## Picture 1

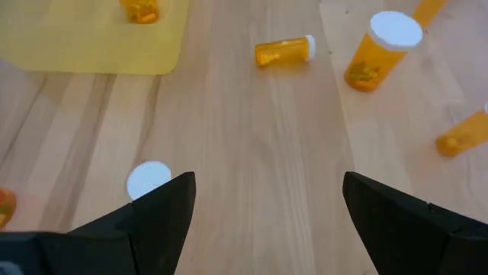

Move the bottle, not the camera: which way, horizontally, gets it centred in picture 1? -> left
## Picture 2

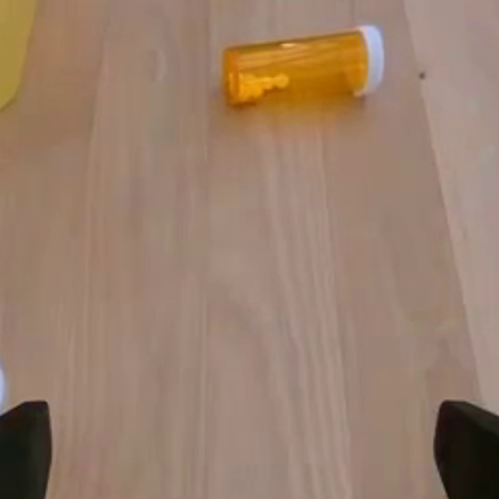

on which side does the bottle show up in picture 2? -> right
